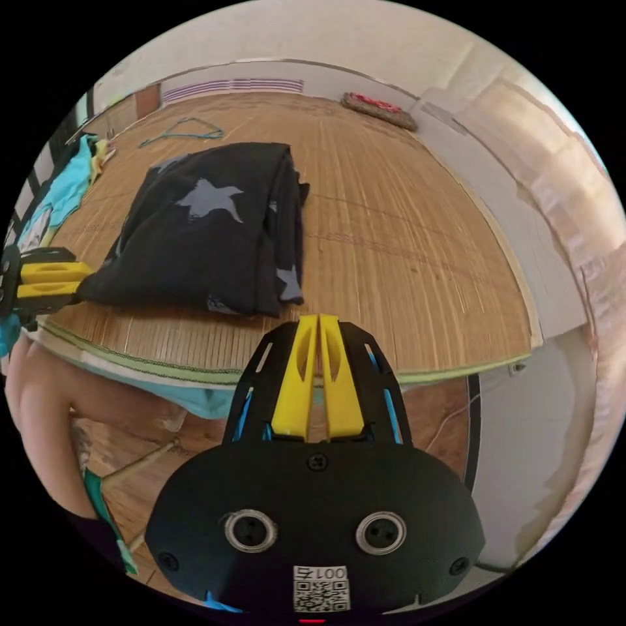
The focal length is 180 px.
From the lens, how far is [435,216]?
0.35 m

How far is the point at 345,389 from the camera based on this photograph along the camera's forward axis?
0.235ft

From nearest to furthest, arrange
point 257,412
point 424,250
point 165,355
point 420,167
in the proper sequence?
point 257,412 < point 165,355 < point 424,250 < point 420,167

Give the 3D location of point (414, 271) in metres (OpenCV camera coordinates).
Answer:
(0.154, -0.070, 0.253)

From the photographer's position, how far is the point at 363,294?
214 mm

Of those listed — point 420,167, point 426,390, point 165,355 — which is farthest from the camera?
point 426,390

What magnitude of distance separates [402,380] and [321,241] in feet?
0.65

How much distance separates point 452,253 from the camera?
1.005ft

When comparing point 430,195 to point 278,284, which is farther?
point 430,195

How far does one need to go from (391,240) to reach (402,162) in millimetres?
479

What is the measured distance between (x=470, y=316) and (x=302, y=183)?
37.5cm

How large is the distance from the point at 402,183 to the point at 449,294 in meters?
0.32

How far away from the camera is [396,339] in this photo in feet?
0.67

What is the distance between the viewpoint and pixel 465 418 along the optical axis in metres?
0.79

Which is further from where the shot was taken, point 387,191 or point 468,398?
point 468,398

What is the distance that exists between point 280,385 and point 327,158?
47.1cm

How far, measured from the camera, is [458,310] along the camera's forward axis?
10.00 inches

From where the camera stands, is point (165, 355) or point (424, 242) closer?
point (165, 355)

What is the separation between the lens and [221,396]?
6.61 inches

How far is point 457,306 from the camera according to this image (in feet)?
0.84

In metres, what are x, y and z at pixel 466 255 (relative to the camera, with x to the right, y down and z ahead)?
(0.355, -0.142, 0.324)

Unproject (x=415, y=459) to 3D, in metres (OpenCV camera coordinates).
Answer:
(0.031, 0.044, 0.041)

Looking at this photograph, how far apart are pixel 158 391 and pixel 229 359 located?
10.3 cm
